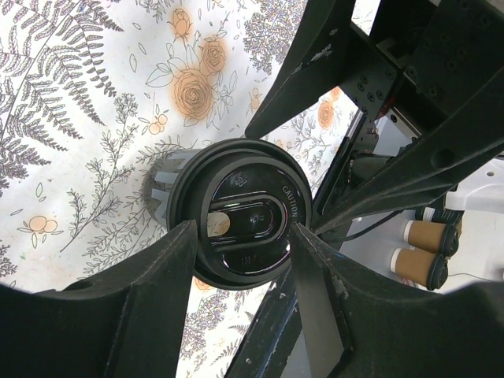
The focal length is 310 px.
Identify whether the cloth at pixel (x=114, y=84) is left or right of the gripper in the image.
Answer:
left
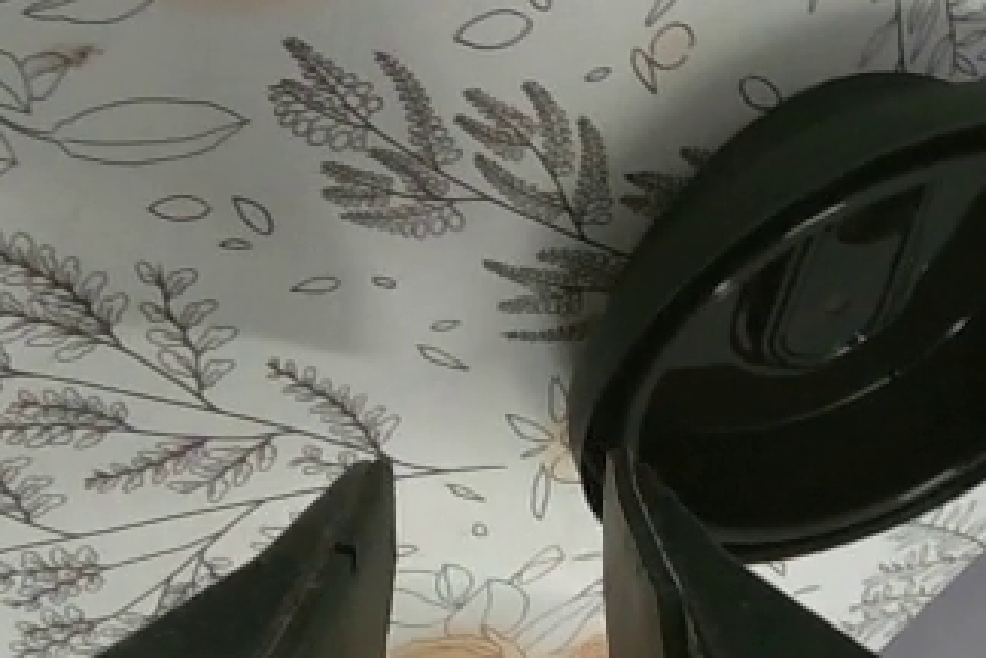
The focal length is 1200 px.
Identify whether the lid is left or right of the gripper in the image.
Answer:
right
